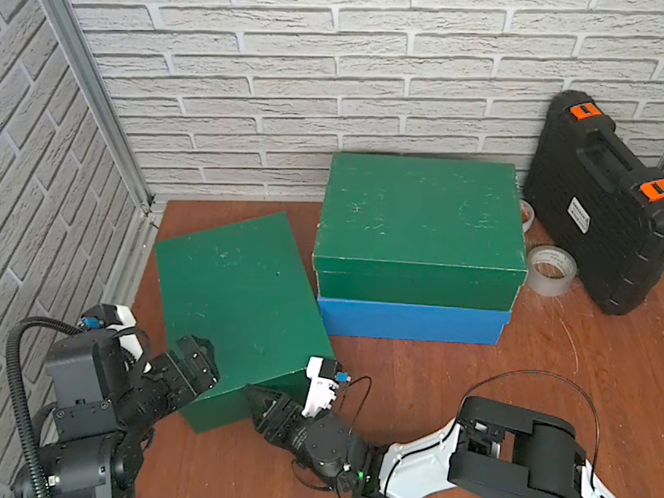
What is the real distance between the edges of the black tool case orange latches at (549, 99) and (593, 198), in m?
0.221
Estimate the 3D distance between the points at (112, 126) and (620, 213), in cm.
99.3
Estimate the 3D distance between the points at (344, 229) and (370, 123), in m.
0.350
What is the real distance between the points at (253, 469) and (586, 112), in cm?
86.5
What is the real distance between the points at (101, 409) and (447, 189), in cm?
64.4
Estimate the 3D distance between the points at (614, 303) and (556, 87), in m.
0.438
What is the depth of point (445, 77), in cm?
103.8
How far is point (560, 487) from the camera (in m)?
0.520
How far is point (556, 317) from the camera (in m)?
1.037
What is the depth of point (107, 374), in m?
0.490
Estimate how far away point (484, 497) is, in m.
0.533
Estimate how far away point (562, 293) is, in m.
1.074
